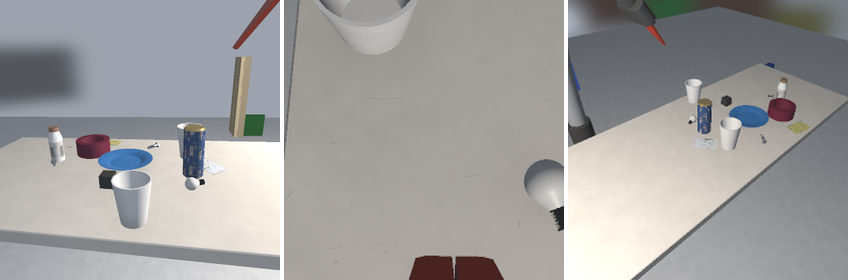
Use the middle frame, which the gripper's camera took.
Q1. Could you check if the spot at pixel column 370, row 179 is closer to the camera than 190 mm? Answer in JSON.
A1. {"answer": false}

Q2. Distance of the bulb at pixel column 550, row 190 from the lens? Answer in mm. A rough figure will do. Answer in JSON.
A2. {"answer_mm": 416}

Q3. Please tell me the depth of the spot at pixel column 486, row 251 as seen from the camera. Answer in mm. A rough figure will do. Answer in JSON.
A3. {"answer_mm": 437}

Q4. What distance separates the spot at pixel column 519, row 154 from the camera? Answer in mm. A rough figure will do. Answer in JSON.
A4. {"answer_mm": 449}

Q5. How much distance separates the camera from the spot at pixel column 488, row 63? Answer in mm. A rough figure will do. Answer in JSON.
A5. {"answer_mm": 460}

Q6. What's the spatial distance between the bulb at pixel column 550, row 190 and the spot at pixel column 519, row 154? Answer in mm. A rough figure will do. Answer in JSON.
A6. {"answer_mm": 42}

